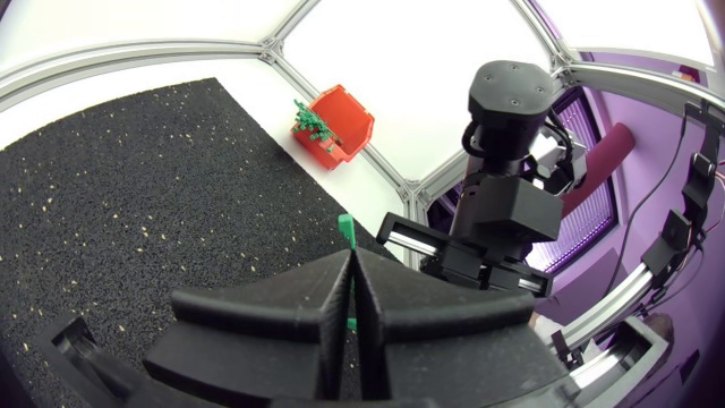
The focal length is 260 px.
<question>Find the depth of the spot at 193,54. Answer in centimeters. Number only.</question>
<answer>42.6</answer>
<question>From where this photo was taken, how far away is the spot at 215,28 (centimeters)? Number only.</question>
<answer>46.8</answer>
<question>How far from the camera would you say the spot at 212,67 is (centimeters)? Number only.</question>
<answer>48.1</answer>
<question>closest to cam between the spot at 280,166 and the spot at 444,160?</question>
<answer>spot at 280,166</answer>
<question>What is the depth value of the spot at 411,224 (centimeters)? Number only.</question>
<answer>18.0</answer>
<question>i need the depth for the spot at 247,11
Answer in centimeters. Number only.</question>
<answer>50.9</answer>
